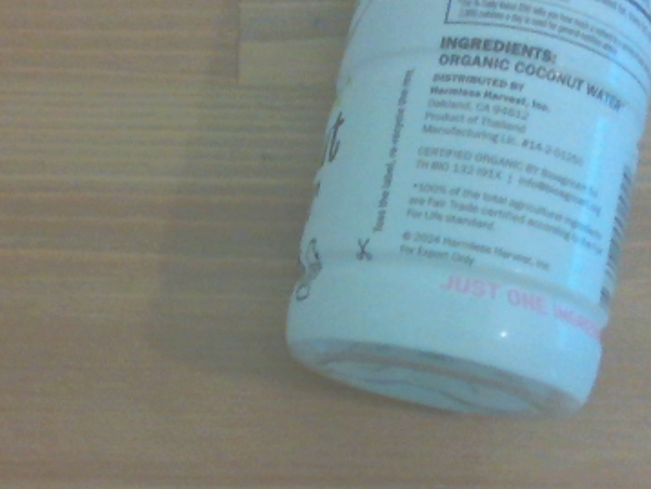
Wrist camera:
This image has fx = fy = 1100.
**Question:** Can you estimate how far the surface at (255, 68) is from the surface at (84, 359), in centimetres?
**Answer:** about 8.6 cm

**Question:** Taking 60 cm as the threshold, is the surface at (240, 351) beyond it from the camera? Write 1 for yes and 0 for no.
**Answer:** 0

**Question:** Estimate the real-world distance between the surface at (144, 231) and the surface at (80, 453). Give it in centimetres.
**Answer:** about 5.7 cm

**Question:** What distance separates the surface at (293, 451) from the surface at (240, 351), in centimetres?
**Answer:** about 2.8 cm

